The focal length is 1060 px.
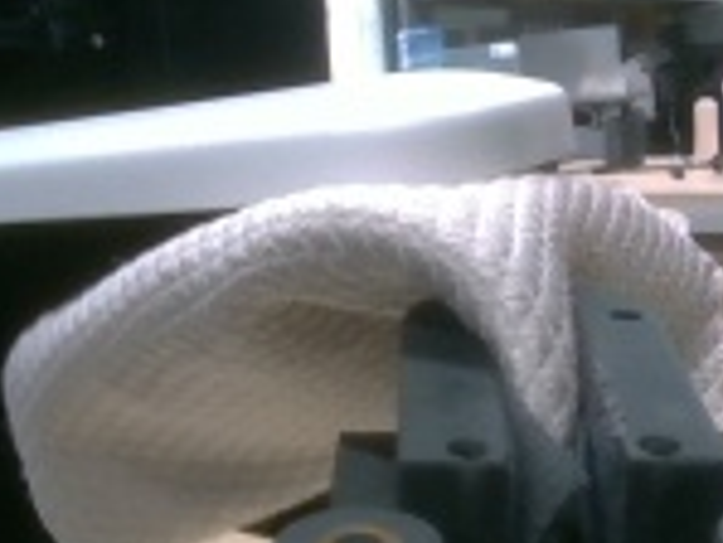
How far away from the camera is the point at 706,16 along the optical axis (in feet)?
16.537

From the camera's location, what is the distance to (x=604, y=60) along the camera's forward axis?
5275 millimetres

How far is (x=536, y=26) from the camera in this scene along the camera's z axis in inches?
212.41

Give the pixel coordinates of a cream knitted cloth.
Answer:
[279,361]

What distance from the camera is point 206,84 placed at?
1.651m

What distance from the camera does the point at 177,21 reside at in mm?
1616
